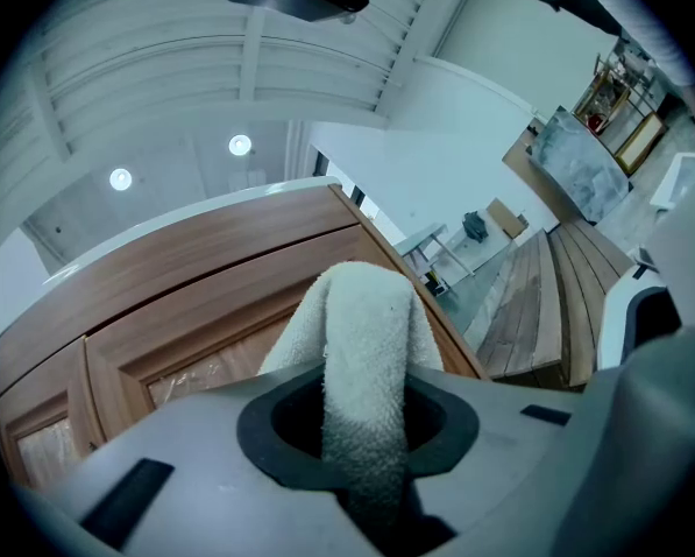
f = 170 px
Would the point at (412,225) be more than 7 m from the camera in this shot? Nope
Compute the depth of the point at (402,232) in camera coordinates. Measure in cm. Looks like 313.5 cm.
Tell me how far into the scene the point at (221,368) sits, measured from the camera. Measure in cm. Depth: 9.7 cm.
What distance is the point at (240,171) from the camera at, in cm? Close to 447.5 cm.
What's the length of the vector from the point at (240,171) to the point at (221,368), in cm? Somewhere around 639.6 cm.
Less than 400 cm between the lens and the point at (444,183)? Yep
